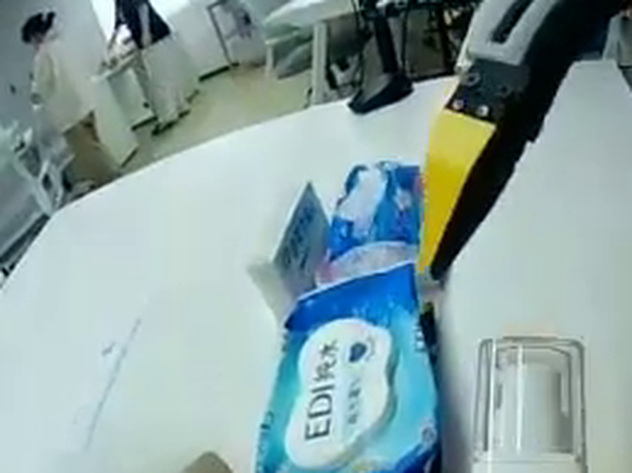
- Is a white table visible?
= Yep
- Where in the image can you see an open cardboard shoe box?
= No open cardboard shoe box in view
